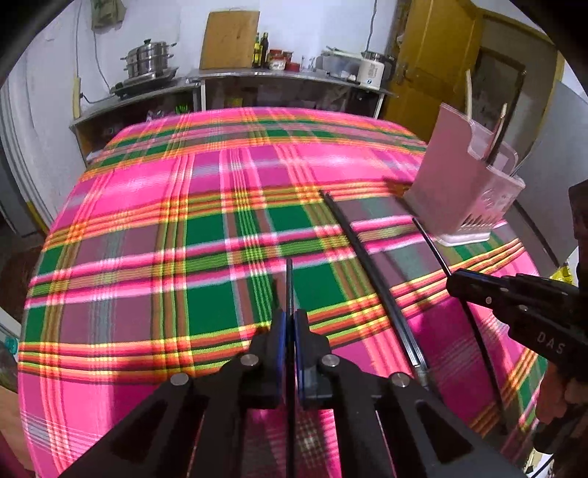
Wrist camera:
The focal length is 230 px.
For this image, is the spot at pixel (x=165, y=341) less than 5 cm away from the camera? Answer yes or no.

no

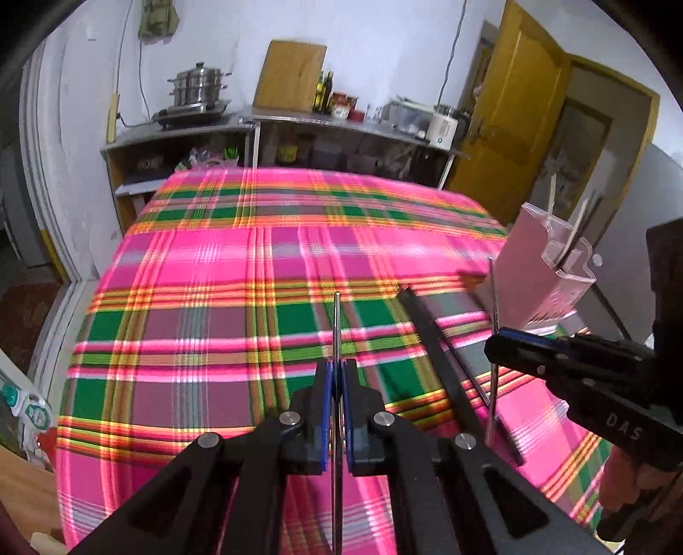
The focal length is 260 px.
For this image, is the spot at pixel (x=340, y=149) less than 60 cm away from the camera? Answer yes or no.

no

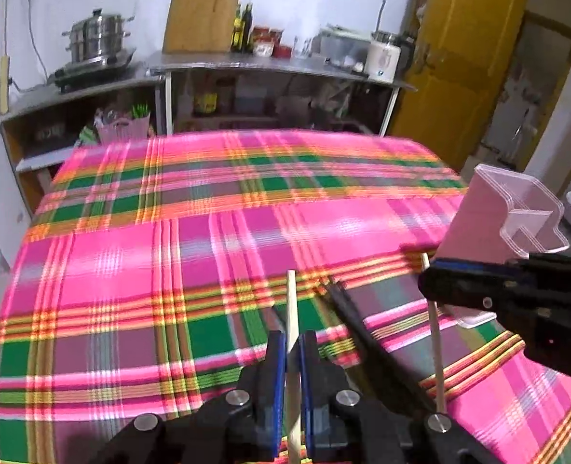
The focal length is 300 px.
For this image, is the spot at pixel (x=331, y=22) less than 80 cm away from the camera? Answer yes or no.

no

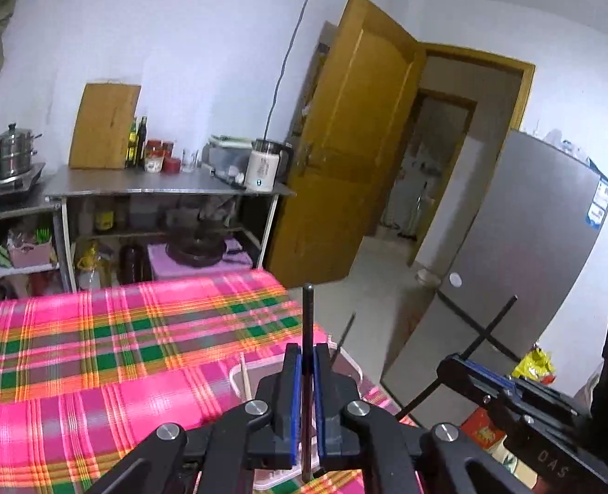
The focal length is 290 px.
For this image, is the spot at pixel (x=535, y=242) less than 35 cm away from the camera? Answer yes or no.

no

